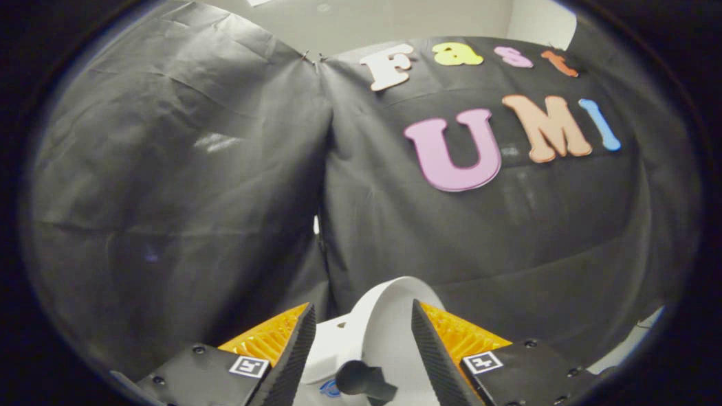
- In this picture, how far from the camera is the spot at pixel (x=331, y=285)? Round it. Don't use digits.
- seventy-two centimetres
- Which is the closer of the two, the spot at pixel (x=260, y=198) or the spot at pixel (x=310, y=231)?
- the spot at pixel (x=260, y=198)
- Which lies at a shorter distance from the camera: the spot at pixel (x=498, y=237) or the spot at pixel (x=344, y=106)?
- the spot at pixel (x=498, y=237)
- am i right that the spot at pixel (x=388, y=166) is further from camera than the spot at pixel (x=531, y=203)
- yep
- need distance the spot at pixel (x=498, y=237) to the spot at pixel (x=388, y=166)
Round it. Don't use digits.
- forty-seven centimetres
